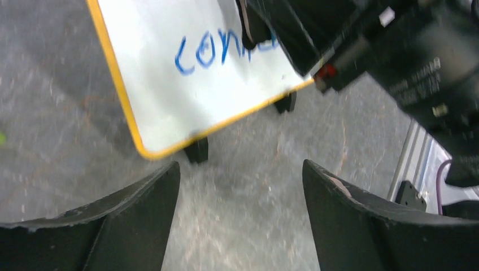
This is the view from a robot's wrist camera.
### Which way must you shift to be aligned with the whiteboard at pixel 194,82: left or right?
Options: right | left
left

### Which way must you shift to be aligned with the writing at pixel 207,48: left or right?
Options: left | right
left

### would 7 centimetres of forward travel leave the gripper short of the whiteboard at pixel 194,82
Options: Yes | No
Yes

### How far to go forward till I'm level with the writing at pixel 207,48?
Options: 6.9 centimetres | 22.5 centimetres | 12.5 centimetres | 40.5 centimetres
12.5 centimetres

